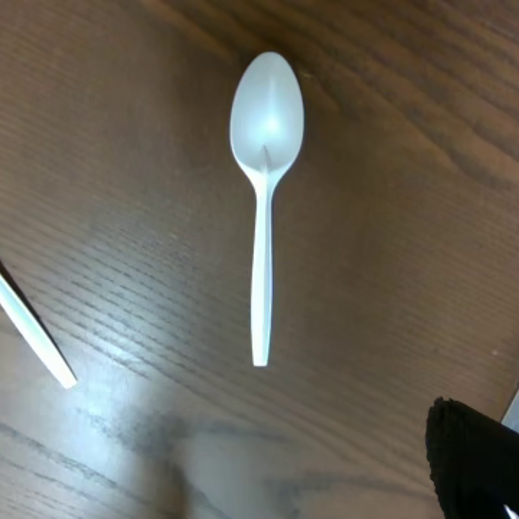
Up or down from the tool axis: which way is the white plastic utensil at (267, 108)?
up
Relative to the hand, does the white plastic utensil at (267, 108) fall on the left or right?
right
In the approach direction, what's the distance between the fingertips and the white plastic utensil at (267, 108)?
~7.0 inches
